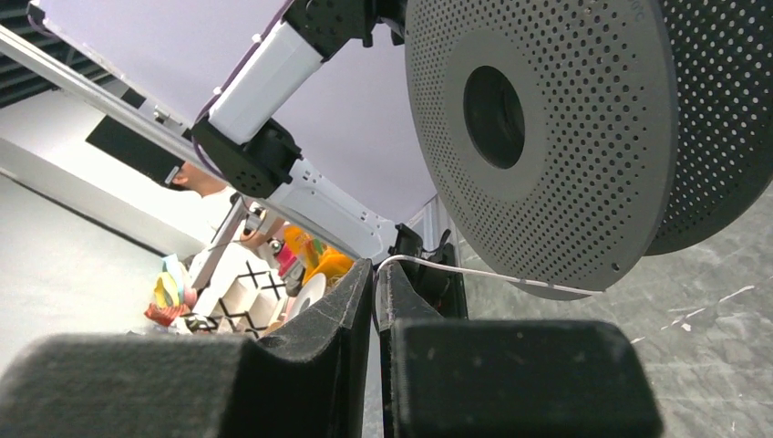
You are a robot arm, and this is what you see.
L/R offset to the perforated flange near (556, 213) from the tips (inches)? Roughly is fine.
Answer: 3in right, roughly.
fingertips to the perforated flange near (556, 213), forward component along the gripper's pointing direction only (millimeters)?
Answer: 46mm forward.
